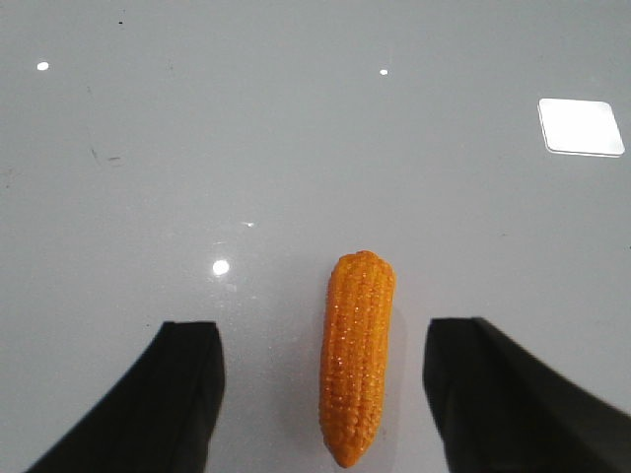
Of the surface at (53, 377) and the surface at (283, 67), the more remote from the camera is the surface at (283, 67).
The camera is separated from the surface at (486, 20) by 22.4 inches.
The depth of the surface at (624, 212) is 16.0 inches.
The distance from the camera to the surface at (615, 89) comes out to 19.6 inches.
